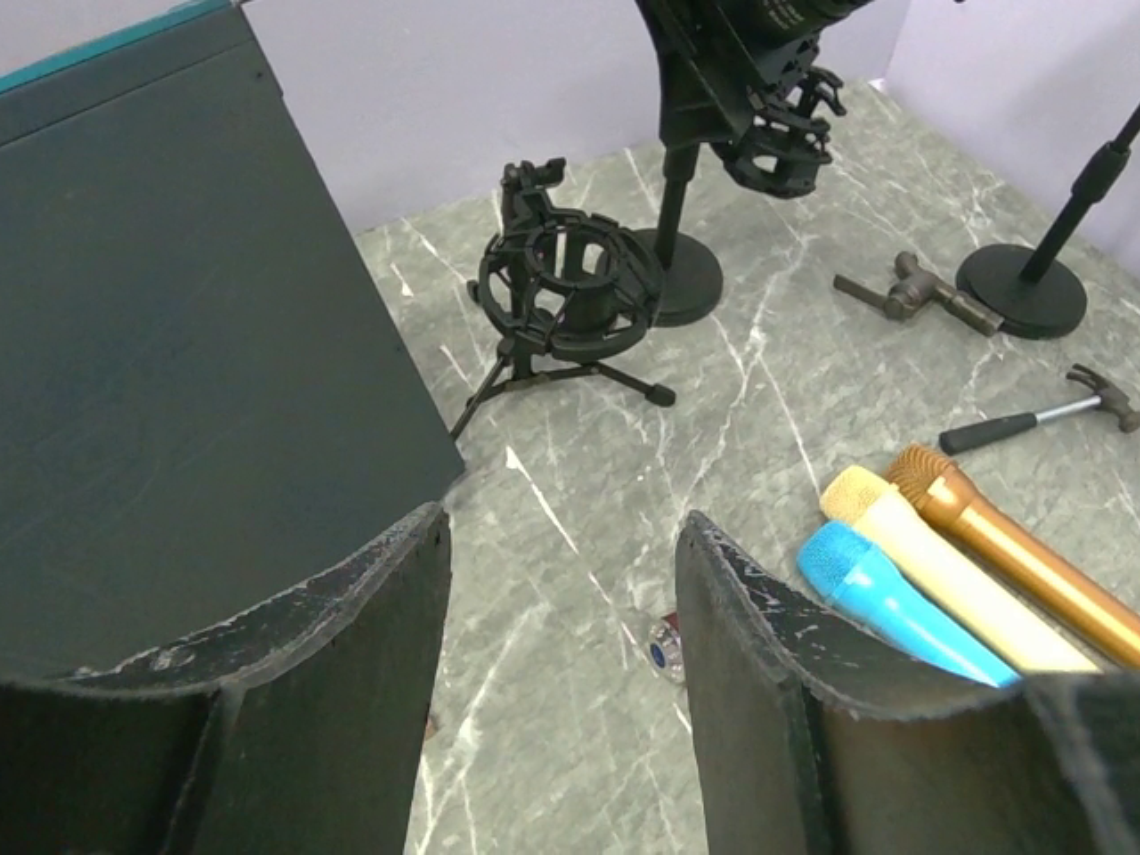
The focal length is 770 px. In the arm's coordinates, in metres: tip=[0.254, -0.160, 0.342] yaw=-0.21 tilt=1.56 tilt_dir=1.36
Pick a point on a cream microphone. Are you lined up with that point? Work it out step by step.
Cream microphone: at (861, 499)
Where the gripper would land, going straight down: (544, 850)
Offset right in the image ≈ 0.193 m
Offset up in the image ≈ 0.197 m
Image right, in the arm's axes = (cos(yaw), sin(yaw)) = (cos(-0.21), sin(-0.21)) = (0.978, -0.208)
Image up, in the arm's axes = (-sin(yaw), cos(yaw)) = (0.208, 0.978)
Move = offset right · image right + offset up · image up = 0.193 · (0.978, -0.208) + 0.197 · (0.208, 0.978) = (0.230, 0.153) m
Target = tip + move = (0.254, -0.160) + (0.230, 0.153) = (0.484, -0.007) m
Distance to move = √(0.230² + 0.153²) = 0.276 m
Lined up (within 0.02 m)? 0.276 ≥ 0.02, so no
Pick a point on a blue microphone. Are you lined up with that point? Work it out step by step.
Blue microphone: at (845, 565)
Where the gripper would land, going straight down: (544, 850)
Offset right in the image ≈ 0.174 m
Offset up in the image ≈ 0.151 m
Image right, in the arm's axes = (cos(yaw), sin(yaw)) = (cos(-0.21), sin(-0.21)) = (0.978, -0.208)
Image up, in the arm's axes = (-sin(yaw), cos(yaw)) = (0.208, 0.978)
Move = offset right · image right + offset up · image up = 0.174 · (0.978, -0.208) + 0.151 · (0.208, 0.978) = (0.202, 0.111) m
Target = tip + move = (0.254, -0.160) + (0.202, 0.111) = (0.456, -0.049) m
Distance to move = √(0.202² + 0.111²) = 0.230 m
Lined up (within 0.02 m)? 0.230 ≥ 0.02, so no
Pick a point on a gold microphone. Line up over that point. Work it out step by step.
Gold microphone: at (939, 490)
Where the gripper would land, going straight down: (544, 850)
Offset right in the image ≈ 0.248 m
Offset up in the image ≈ 0.207 m
Image right, in the arm's axes = (cos(yaw), sin(yaw)) = (cos(-0.21), sin(-0.21)) = (0.978, -0.208)
Image up, in the arm's axes = (-sin(yaw), cos(yaw)) = (0.208, 0.978)
Move = offset right · image right + offset up · image up = 0.248 · (0.978, -0.208) + 0.207 · (0.208, 0.978) = (0.286, 0.151) m
Target = tip + move = (0.254, -0.160) + (0.286, 0.151) = (0.540, -0.009) m
Distance to move = √(0.286² + 0.151²) = 0.323 m
Lined up already (within 0.02 m)? 0.323 ≥ 0.02, so no
